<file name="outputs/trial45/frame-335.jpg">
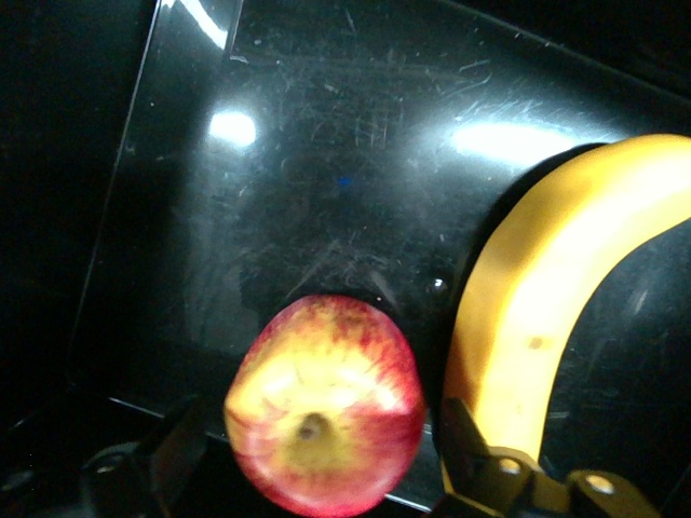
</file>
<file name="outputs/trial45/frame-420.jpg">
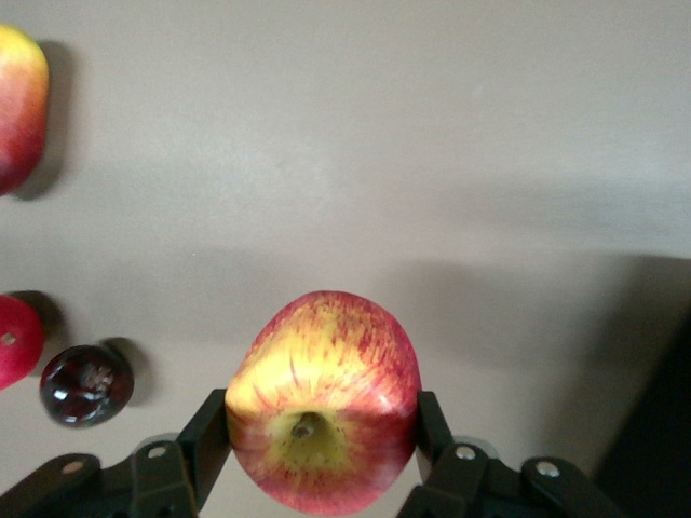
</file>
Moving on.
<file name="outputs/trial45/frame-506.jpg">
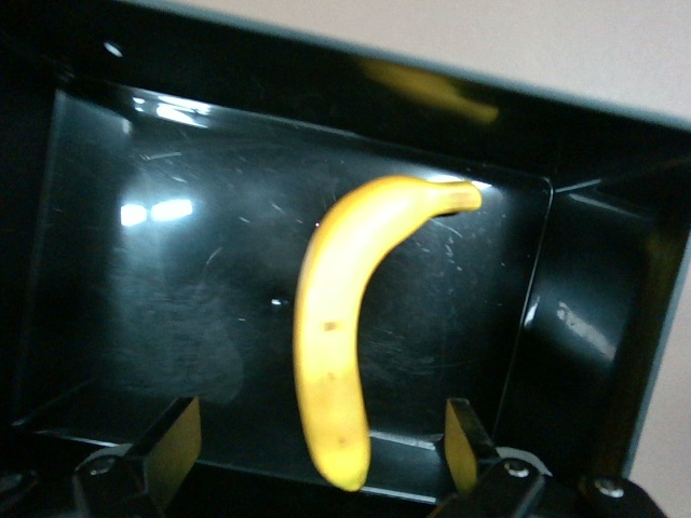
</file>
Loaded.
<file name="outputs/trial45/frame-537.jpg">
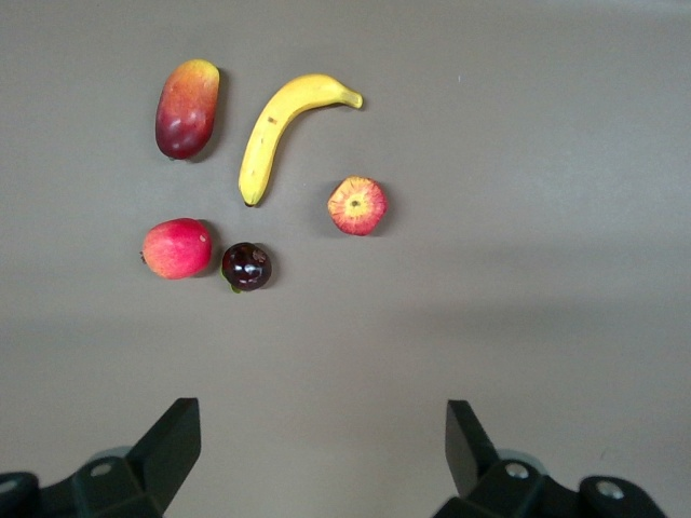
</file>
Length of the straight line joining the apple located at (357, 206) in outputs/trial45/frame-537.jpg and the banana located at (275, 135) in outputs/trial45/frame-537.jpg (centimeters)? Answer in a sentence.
Going straight from the apple located at (357, 206) in outputs/trial45/frame-537.jpg to the banana located at (275, 135) in outputs/trial45/frame-537.jpg covers 14 cm.
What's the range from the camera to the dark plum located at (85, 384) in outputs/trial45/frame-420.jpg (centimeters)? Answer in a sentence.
The scene depth at the dark plum located at (85, 384) in outputs/trial45/frame-420.jpg is 29 cm.
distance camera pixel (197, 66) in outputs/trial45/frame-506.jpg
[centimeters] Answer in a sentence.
Pixel (197, 66) in outputs/trial45/frame-506.jpg lies at roughly 20 cm from the camera.
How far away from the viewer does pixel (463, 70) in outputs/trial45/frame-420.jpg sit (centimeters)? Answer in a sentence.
The camera sees pixel (463, 70) in outputs/trial45/frame-420.jpg at a depth of 27 cm.
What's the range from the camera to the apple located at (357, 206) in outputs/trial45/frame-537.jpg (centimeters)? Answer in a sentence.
In camera coordinates, the apple located at (357, 206) in outputs/trial45/frame-537.jpg has a depth of 48 cm.
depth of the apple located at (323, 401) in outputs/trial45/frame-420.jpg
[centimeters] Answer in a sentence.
In camera coordinates, the apple located at (323, 401) in outputs/trial45/frame-420.jpg has a depth of 13 cm.
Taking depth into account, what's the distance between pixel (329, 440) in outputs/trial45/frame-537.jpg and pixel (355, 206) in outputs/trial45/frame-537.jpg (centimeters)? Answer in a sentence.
The vector from pixel (329, 440) in outputs/trial45/frame-537.jpg to pixel (355, 206) in outputs/trial45/frame-537.jpg has a length of 33 cm.
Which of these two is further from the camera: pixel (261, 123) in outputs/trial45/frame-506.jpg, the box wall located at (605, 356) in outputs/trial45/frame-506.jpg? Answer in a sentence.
As for pixel (261, 123) in outputs/trial45/frame-506.jpg and the box wall located at (605, 356) in outputs/trial45/frame-506.jpg, the farther away is pixel (261, 123) in outputs/trial45/frame-506.jpg.
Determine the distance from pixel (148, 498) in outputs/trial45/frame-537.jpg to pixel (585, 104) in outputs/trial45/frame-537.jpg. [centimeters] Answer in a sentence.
The real-world distance between pixel (148, 498) in outputs/trial45/frame-537.jpg and pixel (585, 104) in outputs/trial45/frame-537.jpg is approximately 59 cm.
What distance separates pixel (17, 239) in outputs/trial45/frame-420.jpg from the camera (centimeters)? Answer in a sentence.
The camera is separated from pixel (17, 239) in outputs/trial45/frame-420.jpg by 33 cm.
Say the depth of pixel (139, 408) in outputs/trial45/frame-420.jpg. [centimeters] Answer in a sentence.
The image puts pixel (139, 408) in outputs/trial45/frame-420.jpg at a depth of 35 cm.
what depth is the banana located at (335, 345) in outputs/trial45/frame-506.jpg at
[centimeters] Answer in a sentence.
The depth of the banana located at (335, 345) in outputs/trial45/frame-506.jpg is 22 cm.
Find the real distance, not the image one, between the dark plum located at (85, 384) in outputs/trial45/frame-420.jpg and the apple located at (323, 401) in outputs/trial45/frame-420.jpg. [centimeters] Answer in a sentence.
The estimated distance from the apple located at (323, 401) in outputs/trial45/frame-420.jpg to the dark plum located at (85, 384) in outputs/trial45/frame-420.jpg is 25 cm.
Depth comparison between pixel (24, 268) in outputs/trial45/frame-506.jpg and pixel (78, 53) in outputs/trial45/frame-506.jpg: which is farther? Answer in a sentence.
Given pixel (24, 268) in outputs/trial45/frame-506.jpg and pixel (78, 53) in outputs/trial45/frame-506.jpg, the farther one from the lens is pixel (24, 268) in outputs/trial45/frame-506.jpg.
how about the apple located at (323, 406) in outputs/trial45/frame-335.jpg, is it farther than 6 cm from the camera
Yes.
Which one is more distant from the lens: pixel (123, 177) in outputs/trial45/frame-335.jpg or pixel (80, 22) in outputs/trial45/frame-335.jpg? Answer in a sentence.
For pixel (123, 177) in outputs/trial45/frame-335.jpg versus pixel (80, 22) in outputs/trial45/frame-335.jpg, the deeper object is pixel (123, 177) in outputs/trial45/frame-335.jpg.
